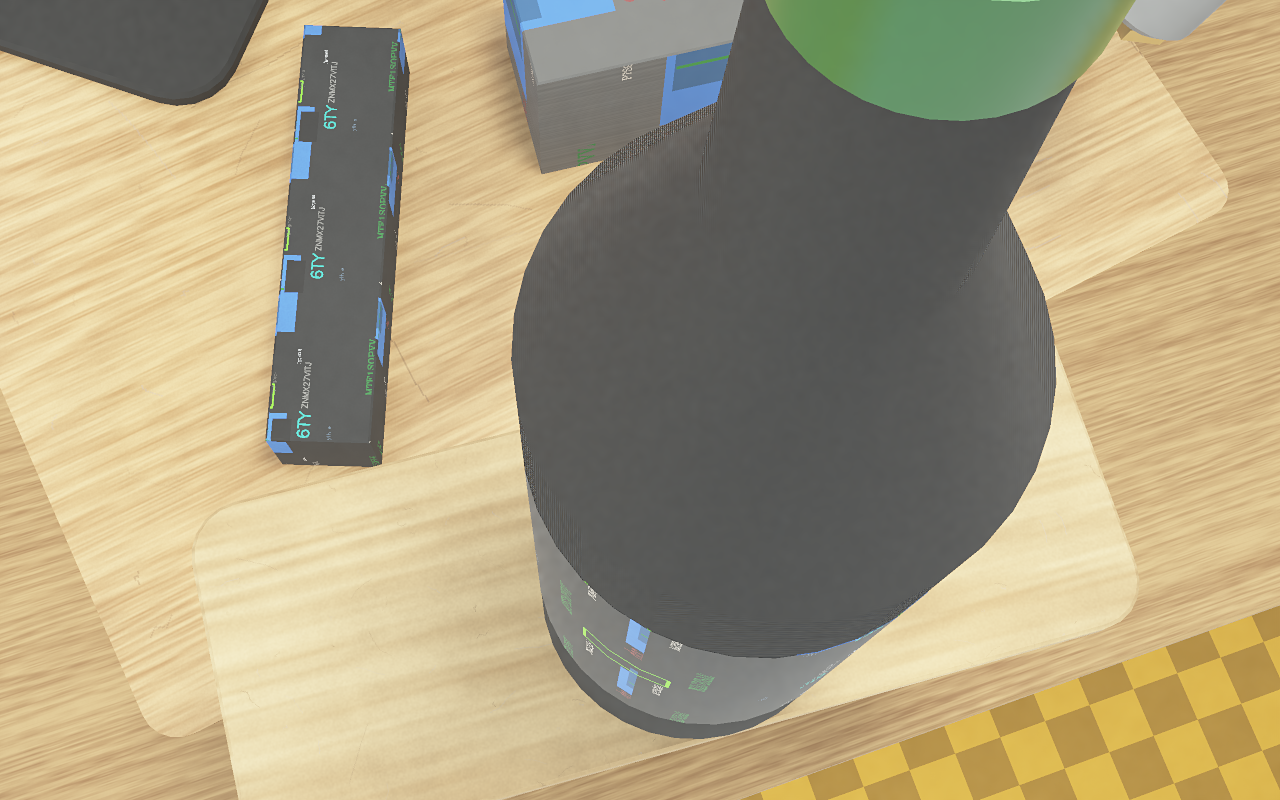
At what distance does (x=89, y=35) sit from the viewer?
0.688 meters

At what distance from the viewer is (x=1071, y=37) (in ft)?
0.360

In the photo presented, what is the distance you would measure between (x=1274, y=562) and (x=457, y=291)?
0.361 m

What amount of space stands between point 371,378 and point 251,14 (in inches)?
7.58

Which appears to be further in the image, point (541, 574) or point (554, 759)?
point (554, 759)

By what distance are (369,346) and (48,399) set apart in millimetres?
143

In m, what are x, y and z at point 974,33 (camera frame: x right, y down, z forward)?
(0.023, -0.025, 0.107)

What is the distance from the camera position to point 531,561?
0.395 m

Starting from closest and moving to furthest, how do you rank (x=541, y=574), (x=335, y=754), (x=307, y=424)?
(x=541, y=574) < (x=335, y=754) < (x=307, y=424)

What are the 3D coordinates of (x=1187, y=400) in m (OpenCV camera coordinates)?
(0.234, 0.000, 0.669)

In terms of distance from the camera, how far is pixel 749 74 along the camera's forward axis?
134 millimetres

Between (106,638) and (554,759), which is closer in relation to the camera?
(554,759)

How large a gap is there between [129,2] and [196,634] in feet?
0.929

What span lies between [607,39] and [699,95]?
2.21 inches

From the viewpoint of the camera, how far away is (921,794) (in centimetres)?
149.8

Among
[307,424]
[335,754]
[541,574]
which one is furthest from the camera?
[307,424]

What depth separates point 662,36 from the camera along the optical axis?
61.7cm

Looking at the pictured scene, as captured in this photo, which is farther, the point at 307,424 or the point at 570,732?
the point at 307,424

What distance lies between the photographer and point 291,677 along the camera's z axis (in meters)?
0.385

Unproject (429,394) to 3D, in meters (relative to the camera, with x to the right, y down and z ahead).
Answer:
(-0.088, -0.002, 0.657)

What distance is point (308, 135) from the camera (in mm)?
647

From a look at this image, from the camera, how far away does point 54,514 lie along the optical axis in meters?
0.636

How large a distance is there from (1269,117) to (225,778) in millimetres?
535
